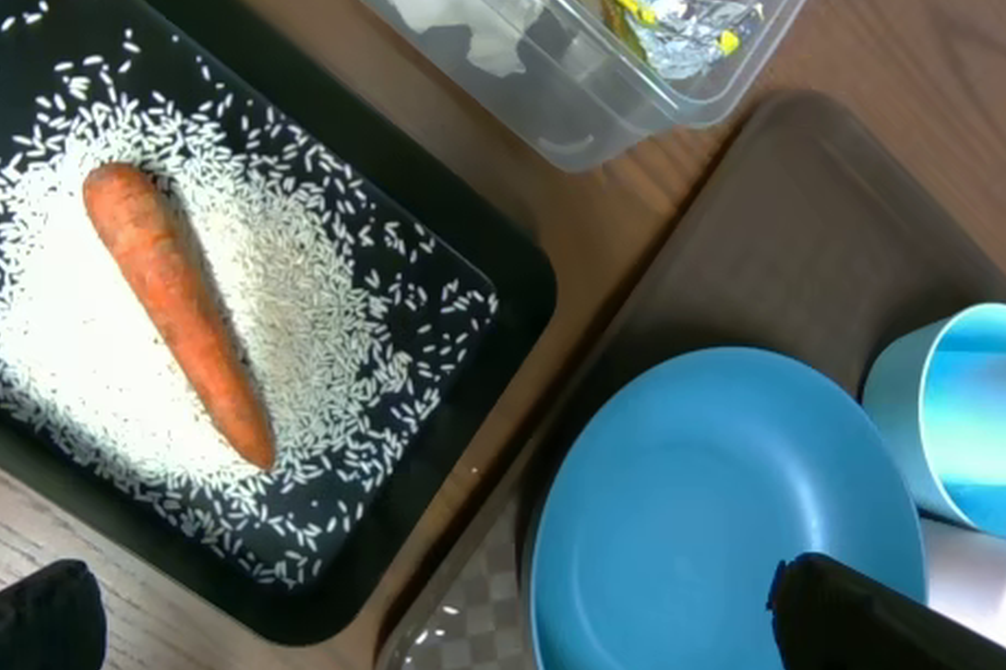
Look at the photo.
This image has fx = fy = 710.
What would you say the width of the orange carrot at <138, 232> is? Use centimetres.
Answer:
2.4 centimetres
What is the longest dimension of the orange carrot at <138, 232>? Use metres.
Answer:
0.128 metres
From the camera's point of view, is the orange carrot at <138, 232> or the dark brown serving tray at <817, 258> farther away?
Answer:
the dark brown serving tray
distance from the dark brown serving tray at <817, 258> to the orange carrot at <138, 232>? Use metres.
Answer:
0.345 metres
